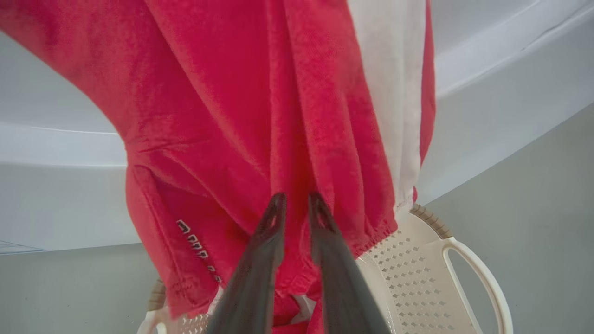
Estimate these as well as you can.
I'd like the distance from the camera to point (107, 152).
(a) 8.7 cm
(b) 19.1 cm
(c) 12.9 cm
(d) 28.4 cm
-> c
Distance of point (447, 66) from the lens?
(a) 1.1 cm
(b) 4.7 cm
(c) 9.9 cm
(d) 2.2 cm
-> c
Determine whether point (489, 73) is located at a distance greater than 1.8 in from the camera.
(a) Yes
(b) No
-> a
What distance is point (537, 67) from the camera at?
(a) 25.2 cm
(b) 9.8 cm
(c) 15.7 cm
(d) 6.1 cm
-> b
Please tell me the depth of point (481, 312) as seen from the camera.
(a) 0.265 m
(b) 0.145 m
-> a
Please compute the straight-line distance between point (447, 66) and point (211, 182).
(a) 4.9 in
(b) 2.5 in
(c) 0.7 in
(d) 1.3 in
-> a
